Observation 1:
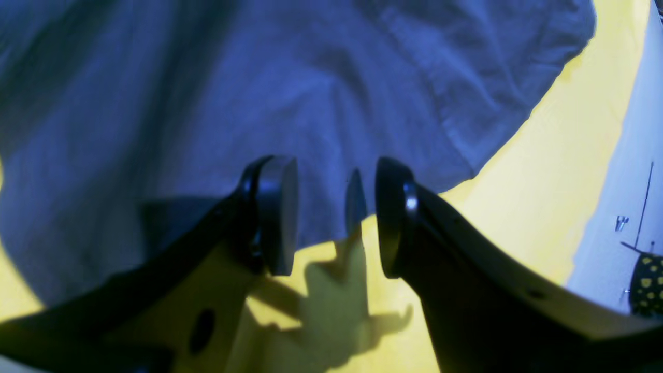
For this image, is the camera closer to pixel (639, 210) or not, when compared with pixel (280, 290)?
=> no
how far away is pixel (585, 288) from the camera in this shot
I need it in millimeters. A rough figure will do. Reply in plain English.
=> From where the picture was taken, pixel (585, 288) is about 316 millimeters away.
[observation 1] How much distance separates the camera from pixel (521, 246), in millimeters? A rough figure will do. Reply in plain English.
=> The image puts pixel (521, 246) at a depth of 222 millimeters.
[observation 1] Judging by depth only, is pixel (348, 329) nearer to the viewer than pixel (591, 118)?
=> yes
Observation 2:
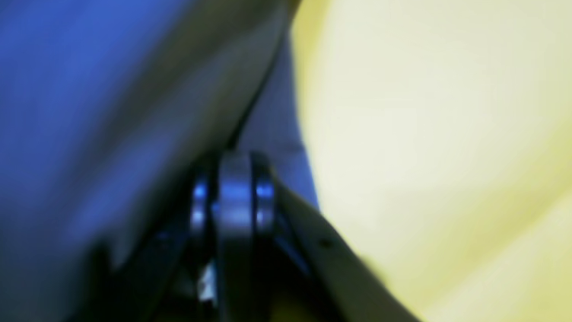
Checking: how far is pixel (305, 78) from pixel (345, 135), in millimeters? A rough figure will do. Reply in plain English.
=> Measured point to point, pixel (305, 78) and pixel (345, 135) are 20 millimeters apart.
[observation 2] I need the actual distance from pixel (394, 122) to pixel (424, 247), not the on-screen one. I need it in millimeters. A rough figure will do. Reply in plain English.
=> Measured point to point, pixel (394, 122) and pixel (424, 247) are 35 millimeters apart.
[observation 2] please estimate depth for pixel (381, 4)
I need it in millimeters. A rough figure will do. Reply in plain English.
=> The distance between the lens and pixel (381, 4) is 126 millimeters.
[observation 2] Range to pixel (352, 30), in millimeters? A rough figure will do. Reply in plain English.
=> Relative to the camera, pixel (352, 30) sits at a depth of 125 millimeters.
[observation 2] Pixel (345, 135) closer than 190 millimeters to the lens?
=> yes
